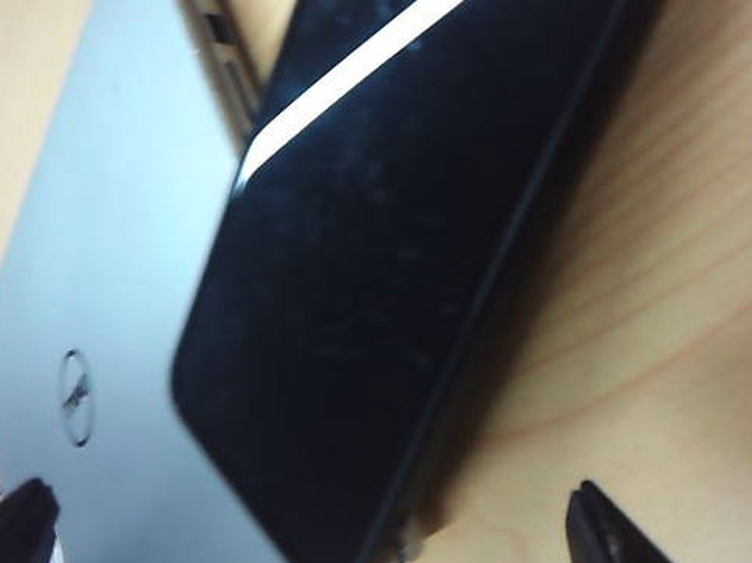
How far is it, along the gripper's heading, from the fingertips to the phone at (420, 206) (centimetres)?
5.4 cm
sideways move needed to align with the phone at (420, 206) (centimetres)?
Right 1.5 cm
